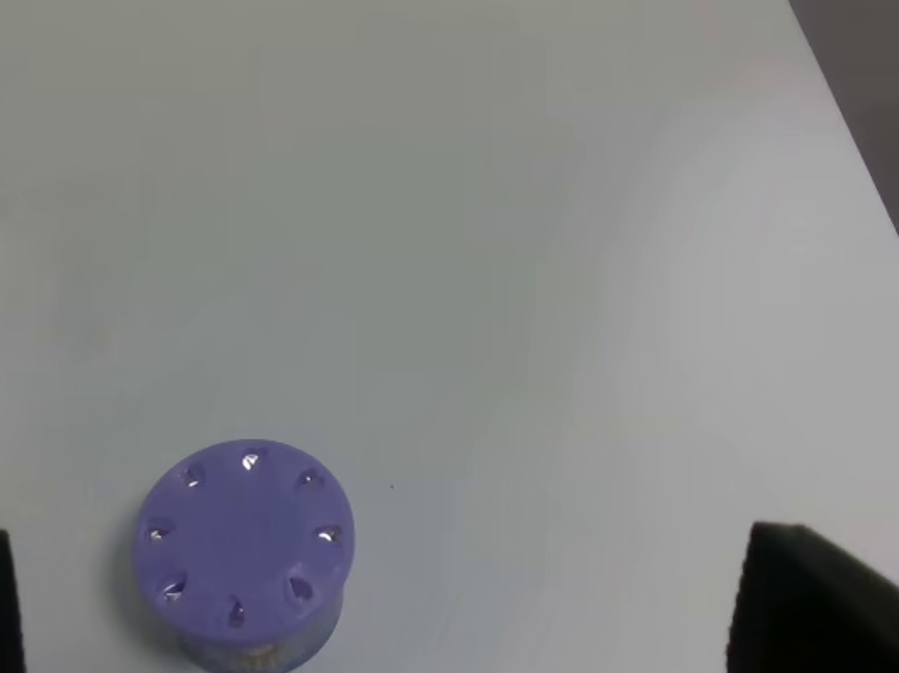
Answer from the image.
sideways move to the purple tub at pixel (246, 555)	left 3.5 cm
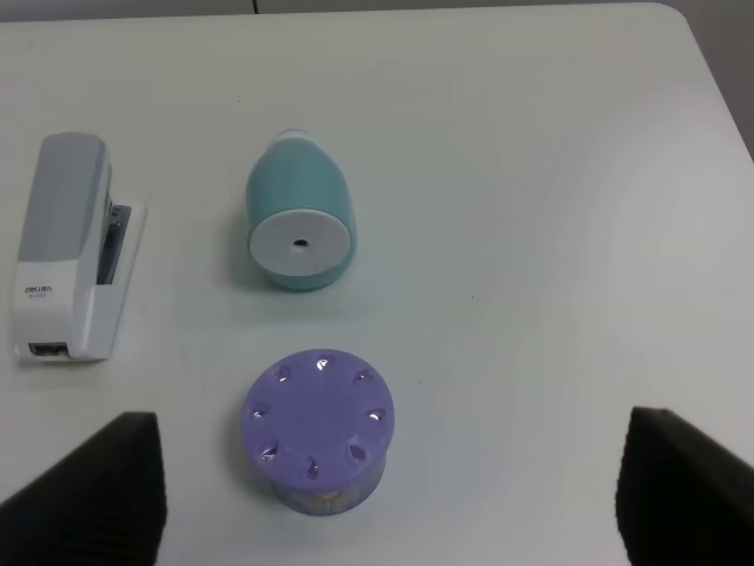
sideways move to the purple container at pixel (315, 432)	left 2.8 cm
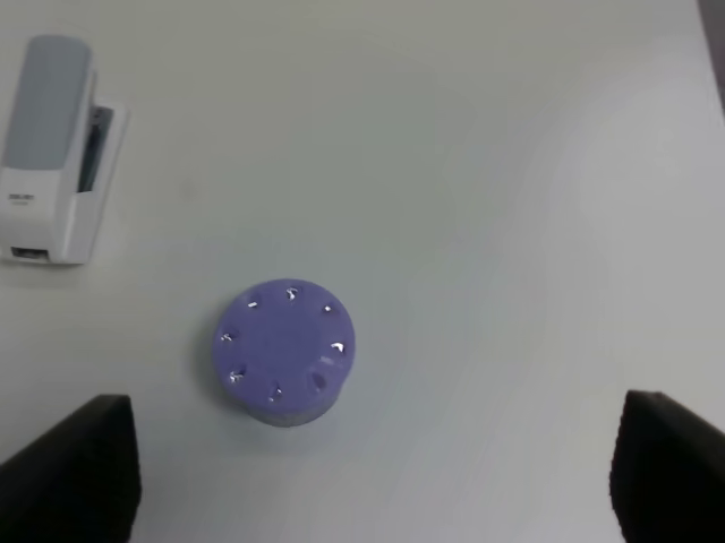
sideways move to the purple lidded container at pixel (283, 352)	left 3.8 cm
